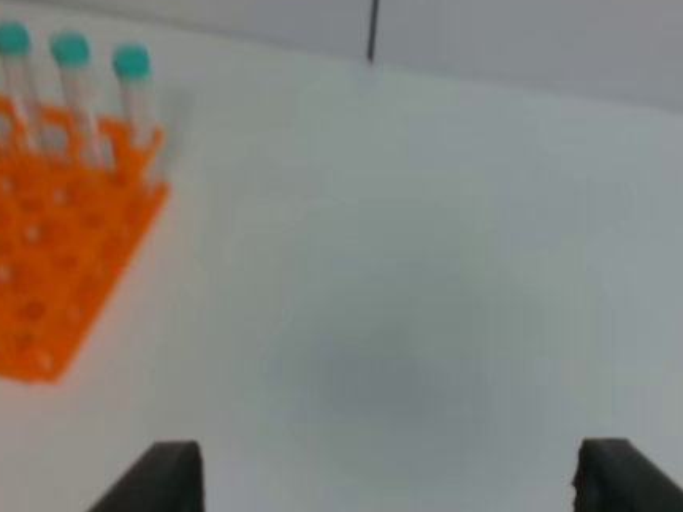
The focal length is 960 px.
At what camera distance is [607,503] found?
0.10 metres

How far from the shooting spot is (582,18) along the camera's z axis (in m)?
0.70

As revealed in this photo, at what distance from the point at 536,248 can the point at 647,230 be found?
8.2 centimetres

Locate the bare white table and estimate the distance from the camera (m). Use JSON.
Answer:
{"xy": [484, 275], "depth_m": 0.608}

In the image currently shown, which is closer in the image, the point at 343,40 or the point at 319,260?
the point at 319,260

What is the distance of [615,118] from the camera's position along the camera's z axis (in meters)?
0.74

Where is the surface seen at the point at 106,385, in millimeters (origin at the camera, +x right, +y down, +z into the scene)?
(-127, 71, 529)

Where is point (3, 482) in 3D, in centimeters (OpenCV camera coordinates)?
(-16.7, 11.2, 48.4)

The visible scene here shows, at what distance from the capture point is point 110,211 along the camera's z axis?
1.812 ft

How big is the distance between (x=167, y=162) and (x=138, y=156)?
0.08m

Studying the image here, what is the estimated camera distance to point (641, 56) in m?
0.72

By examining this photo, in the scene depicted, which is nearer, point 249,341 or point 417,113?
point 249,341

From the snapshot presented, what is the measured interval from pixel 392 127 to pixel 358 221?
0.11 meters

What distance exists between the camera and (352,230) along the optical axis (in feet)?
2.06

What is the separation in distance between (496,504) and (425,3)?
390mm

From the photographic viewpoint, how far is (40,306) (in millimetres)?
508

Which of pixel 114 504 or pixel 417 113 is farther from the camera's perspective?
pixel 417 113

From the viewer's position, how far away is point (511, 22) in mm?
719
